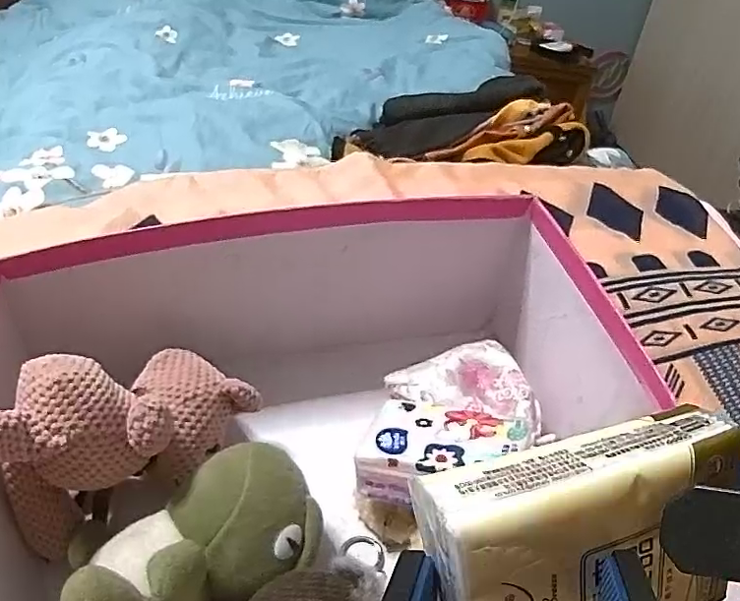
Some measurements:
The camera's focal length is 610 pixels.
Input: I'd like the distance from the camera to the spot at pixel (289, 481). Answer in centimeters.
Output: around 24.5 centimeters
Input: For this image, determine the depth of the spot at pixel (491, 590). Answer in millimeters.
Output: around 101 millimeters
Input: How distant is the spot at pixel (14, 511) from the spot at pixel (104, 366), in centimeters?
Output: around 10.6 centimeters
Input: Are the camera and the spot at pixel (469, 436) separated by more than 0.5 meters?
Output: nope
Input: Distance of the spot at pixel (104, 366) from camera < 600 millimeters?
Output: yep
